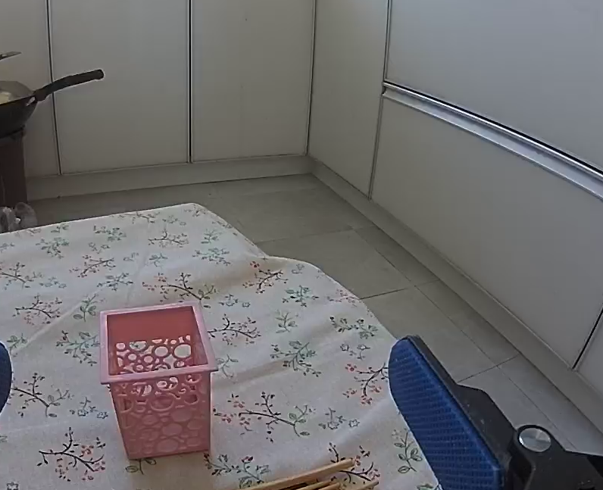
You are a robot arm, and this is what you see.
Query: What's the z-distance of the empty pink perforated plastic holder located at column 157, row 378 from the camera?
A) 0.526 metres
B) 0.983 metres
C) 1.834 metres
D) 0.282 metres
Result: D)
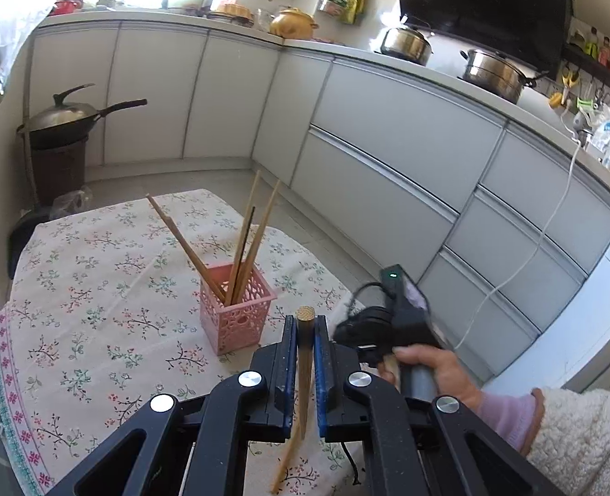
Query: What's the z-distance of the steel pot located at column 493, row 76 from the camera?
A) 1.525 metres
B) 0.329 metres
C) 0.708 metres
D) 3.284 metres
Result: C)
